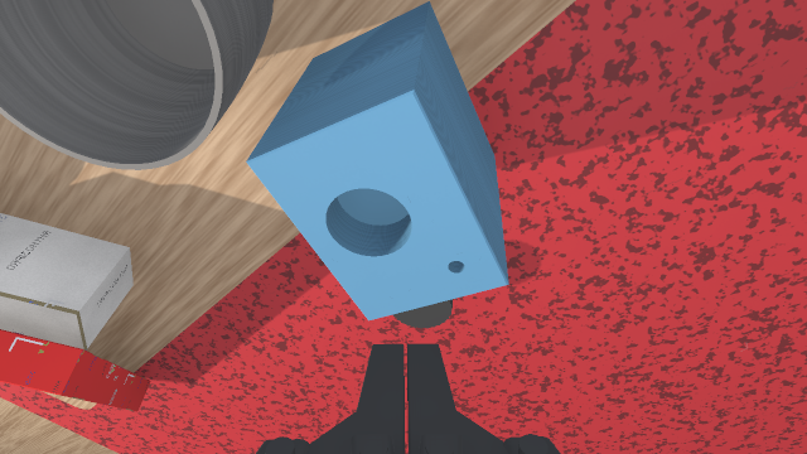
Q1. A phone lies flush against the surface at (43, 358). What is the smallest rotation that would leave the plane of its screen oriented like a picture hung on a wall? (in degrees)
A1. 25

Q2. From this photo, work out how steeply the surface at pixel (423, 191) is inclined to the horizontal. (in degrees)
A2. 0

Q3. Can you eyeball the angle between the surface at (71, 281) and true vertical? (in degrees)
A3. 0

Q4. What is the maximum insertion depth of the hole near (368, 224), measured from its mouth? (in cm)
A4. 1.5

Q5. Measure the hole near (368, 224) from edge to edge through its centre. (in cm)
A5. 2.5

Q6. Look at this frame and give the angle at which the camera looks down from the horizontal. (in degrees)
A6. 51

